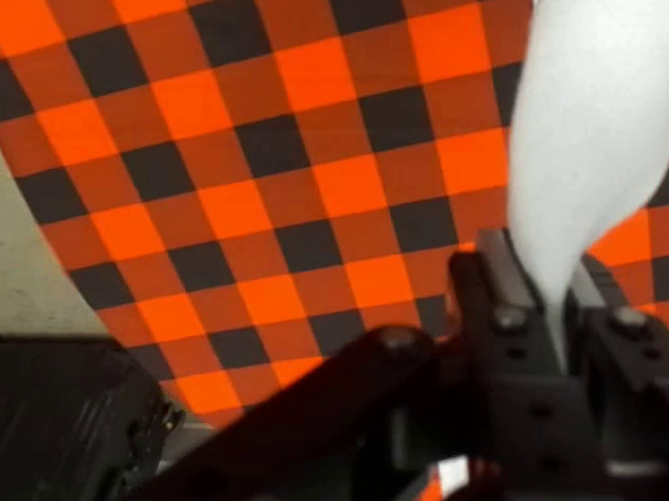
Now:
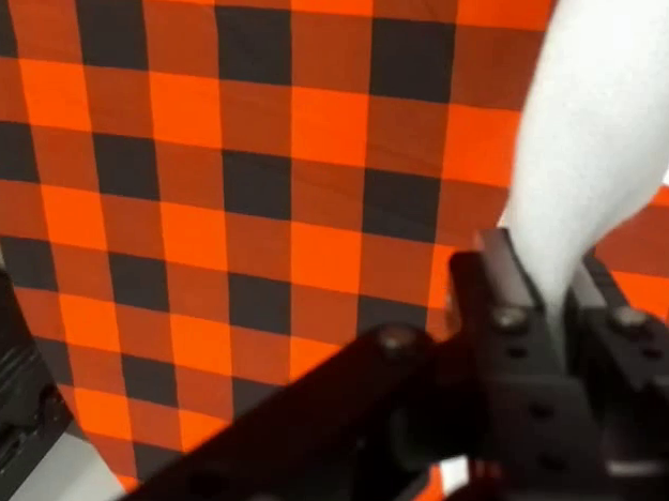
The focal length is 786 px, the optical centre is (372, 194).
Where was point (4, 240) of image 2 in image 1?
[75, 274]
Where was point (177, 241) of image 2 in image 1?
[222, 219]
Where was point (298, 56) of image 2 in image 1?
[270, 25]
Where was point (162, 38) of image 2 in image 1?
[152, 51]
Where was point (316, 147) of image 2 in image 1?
[310, 96]
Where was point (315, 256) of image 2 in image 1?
[341, 188]
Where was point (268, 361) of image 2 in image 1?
[331, 292]
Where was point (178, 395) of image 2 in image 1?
[266, 351]
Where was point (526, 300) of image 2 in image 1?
on the gripper
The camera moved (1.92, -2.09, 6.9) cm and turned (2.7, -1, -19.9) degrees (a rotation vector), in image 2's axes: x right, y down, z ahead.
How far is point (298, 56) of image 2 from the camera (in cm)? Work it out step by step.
Same point in image 1: (270, 25)
Lens distortion: small
Without the rotation = (270, 25) rotated by (-2.7, 1, 19.9) degrees = (341, 41)
Parallax in x = 341 − 298 = 43 px
Pixels from centre = 341 − 372 = -31 px
Depth = (focal length × move right − pixels from centre × move ahead) ÷ parallax = (786 × 1.92 − (-31) × 6.9) ÷ 43 = (1509.12 − (-213.9)) ÷ 43 = 1723.02 ÷ 43 = 40.1 cm
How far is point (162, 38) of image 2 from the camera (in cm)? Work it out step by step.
Same point in image 1: (152, 51)
Lens distortion: small
Without the rotation = (152, 51) rotated by (-2.7, 1, 19.9) degrees = (223, 26)
Parallax in x = 223 − 162 = 61 px
Pixels from centre = 223 − 372 = -149 px
Depth = (focal length × move right − pixels from centre × move ahead) ÷ parallax = (786 × 1.92 − (-149) × 6.9) ÷ 61 = (1509.12 − (-1028.1)) ÷ 61 = 2537.22 ÷ 61 = 41.6 cm
